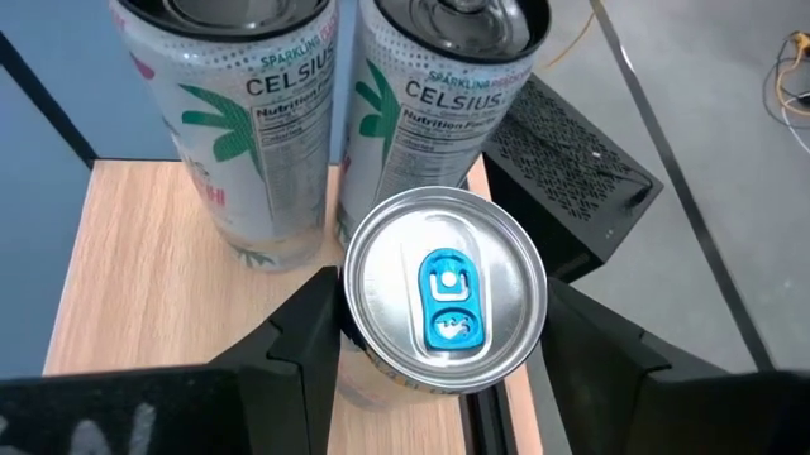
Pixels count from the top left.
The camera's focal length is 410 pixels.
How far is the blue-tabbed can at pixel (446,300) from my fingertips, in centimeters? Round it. Close to 1 cm.
